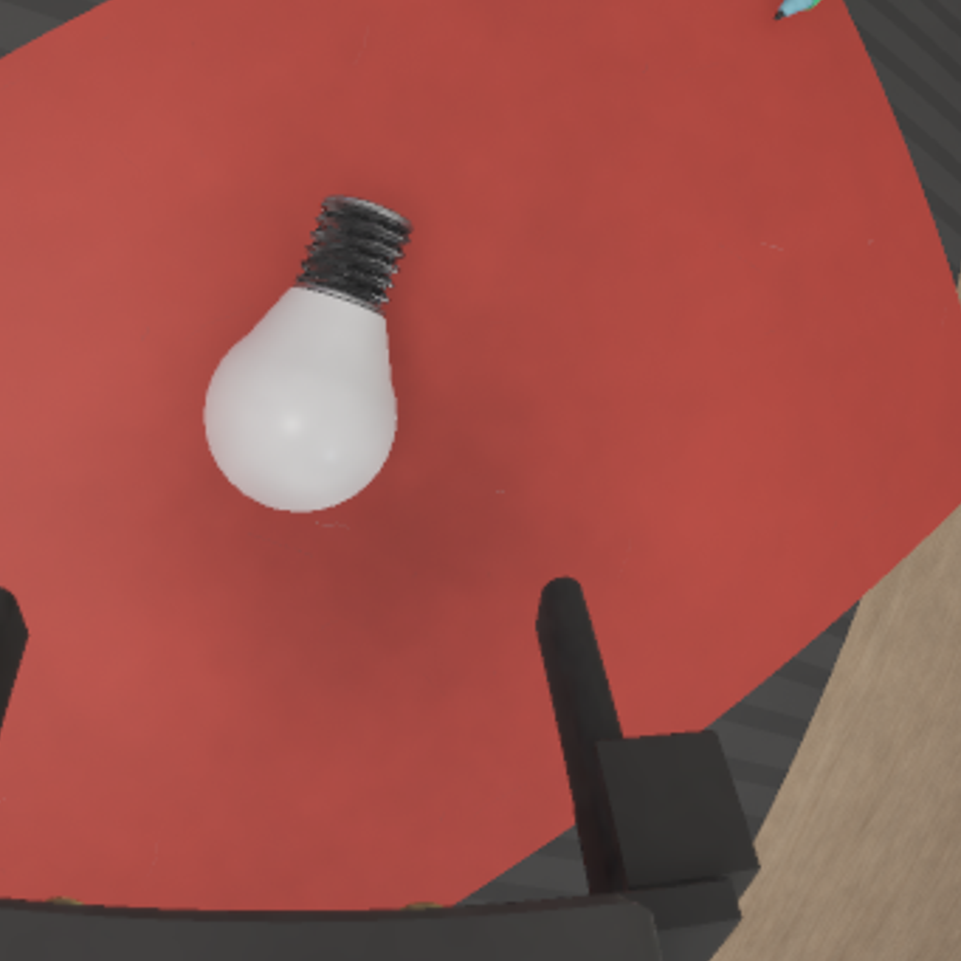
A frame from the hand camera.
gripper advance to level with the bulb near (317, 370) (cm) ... 9
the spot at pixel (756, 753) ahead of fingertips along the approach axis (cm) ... 9
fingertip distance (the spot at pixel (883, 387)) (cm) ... 29
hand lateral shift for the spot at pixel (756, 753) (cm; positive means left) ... -17
